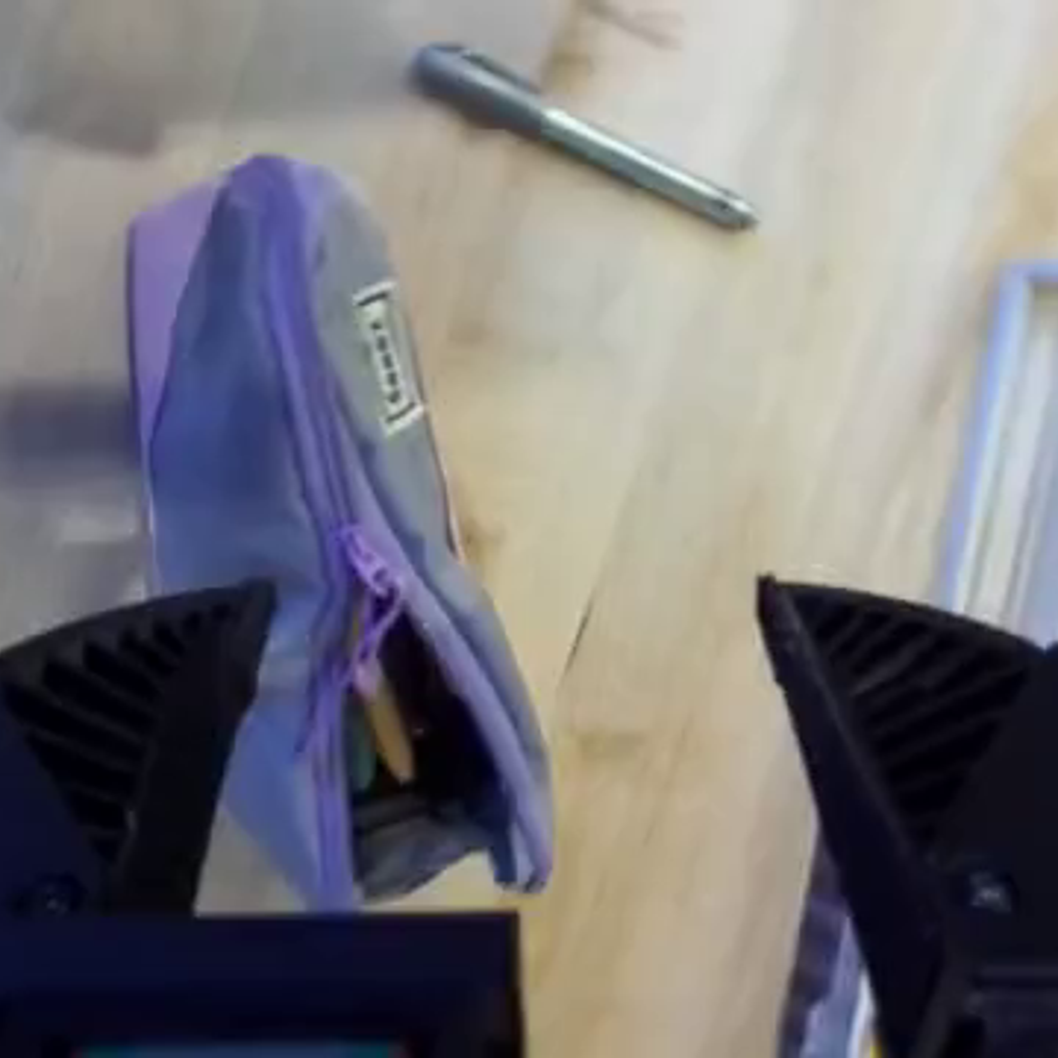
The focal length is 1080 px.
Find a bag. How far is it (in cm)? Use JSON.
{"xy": [386, 777], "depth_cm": 33.8}
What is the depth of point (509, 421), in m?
0.381
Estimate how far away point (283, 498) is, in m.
0.263
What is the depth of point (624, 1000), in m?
0.449
